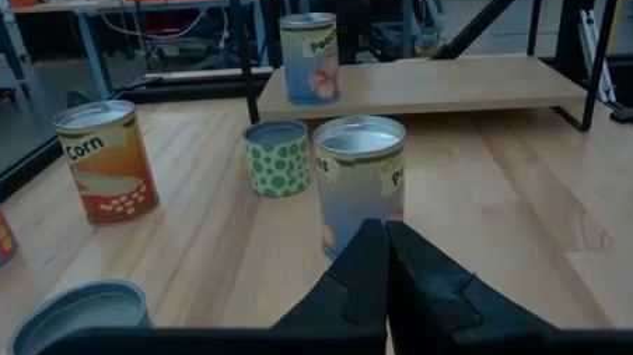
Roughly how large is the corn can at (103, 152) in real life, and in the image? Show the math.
Real size ≈ 11.5 cm
Edge pixels: (90, 102), (122, 221)
Size in pixels = √((122 - 90)² + (221 - 102)²) = 123 px
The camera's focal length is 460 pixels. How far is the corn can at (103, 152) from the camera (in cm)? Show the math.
Distance = focal length × real size / size in pixels = 460 × 11.5 / 123 = 43.0 cm
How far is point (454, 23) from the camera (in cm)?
434.1
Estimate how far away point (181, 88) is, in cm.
76.4
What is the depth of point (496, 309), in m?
0.064
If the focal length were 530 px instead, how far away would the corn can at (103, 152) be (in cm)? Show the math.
Distance = focal length × real size / size in pixels = 530 × 11.5 / 123 = 49.6 cm
